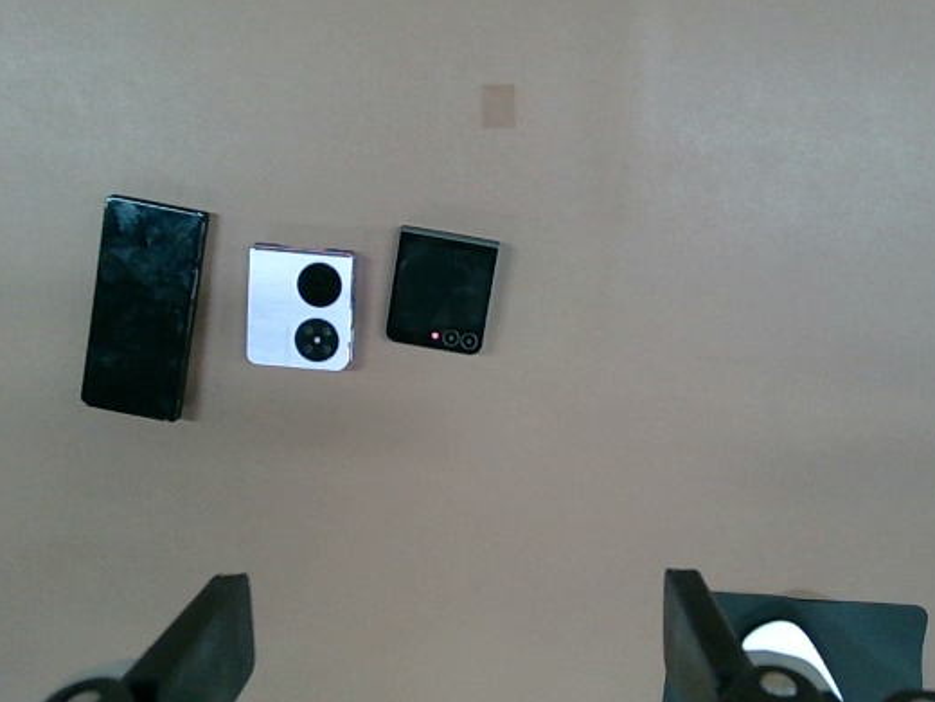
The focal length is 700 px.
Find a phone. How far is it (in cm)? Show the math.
Pixel: (150, 263)
Edge pixels: (130, 413), (157, 204)
Size in pixels = sqrt((157 - 130)**2 + (413 - 204)**2) = 211 px
Physical size ~ 15.5 cm
Depth = focal length * physical size / size in pixels = 700 * 15.5 / 211 = 51.4 cm
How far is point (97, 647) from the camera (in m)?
0.55
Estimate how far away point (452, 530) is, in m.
0.54
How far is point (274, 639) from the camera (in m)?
0.55
